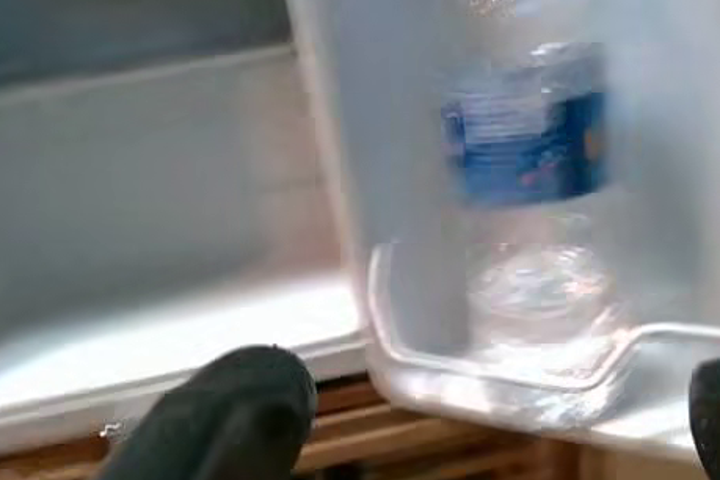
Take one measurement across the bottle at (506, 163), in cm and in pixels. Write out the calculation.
Physical size ≈ 6.2 cm
Endpoints: (454, 167), (605, 157)
Size in pixels = √((605 − 454)² + (167 − 157)²) = 151 px
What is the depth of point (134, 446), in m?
0.07
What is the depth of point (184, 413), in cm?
7.2
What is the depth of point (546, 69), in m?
0.23
